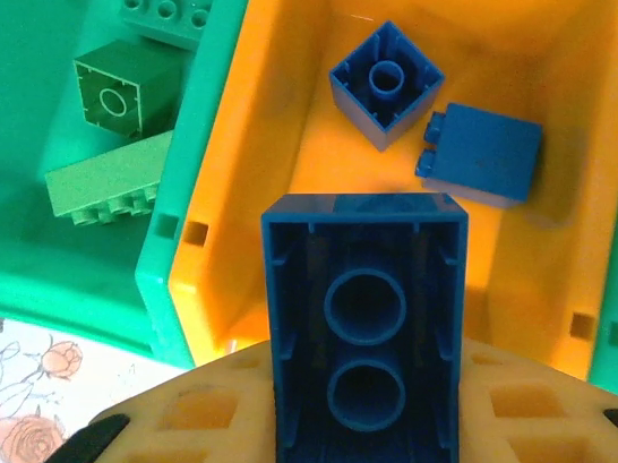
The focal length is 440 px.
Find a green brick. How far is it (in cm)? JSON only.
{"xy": [97, 189], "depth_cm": 17.7}
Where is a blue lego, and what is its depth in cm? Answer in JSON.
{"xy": [367, 268], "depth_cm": 7.2}
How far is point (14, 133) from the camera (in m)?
0.193
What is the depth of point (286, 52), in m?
0.153
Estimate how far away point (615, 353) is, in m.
0.121
